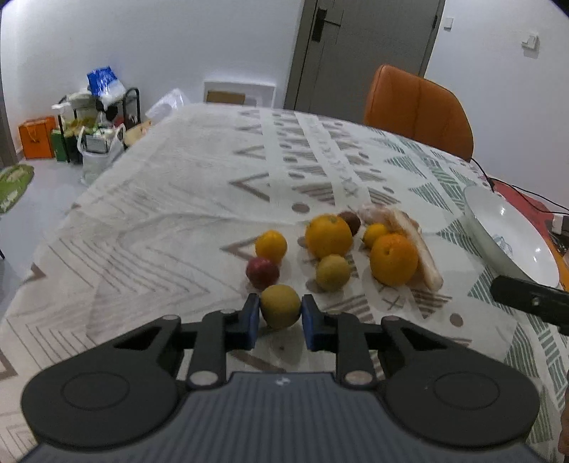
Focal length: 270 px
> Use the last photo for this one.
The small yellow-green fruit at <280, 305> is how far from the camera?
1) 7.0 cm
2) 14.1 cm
2
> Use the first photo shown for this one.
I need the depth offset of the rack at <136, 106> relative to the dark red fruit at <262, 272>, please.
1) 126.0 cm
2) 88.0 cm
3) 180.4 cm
1
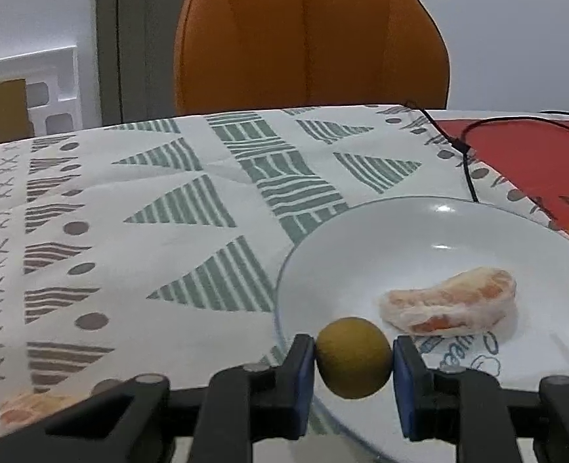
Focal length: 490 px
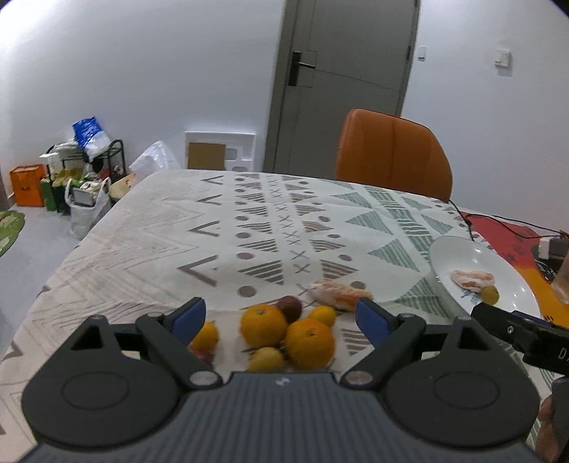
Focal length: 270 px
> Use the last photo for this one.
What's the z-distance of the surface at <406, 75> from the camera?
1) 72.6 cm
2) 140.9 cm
2
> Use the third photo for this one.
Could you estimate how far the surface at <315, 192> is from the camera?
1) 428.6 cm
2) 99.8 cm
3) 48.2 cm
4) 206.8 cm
3
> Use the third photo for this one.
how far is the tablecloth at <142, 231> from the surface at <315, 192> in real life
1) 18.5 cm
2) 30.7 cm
2
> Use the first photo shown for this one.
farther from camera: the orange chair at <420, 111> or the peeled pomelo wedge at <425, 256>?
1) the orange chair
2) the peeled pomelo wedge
1
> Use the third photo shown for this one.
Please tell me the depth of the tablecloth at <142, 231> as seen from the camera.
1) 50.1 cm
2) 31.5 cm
2
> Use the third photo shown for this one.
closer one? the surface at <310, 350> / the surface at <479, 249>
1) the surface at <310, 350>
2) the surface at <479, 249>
1
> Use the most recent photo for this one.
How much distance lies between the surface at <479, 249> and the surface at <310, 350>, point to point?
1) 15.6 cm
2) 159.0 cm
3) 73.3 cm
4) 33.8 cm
4
